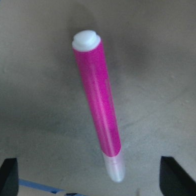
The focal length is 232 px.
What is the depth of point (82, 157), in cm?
19.2
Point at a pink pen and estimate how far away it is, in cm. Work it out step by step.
Position in the image: (99, 104)
Endpoints: (90, 109), (114, 103)
Size in pixels = sqrt((114 - 90)^2 + (109 - 103)^2) = 25 px
Real size ≈ 1.6 cm
Depth = focal length * real size / size in pixels = 232 * 1.6 / 25 = 14.8 cm
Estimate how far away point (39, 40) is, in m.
0.13
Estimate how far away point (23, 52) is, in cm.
13.3
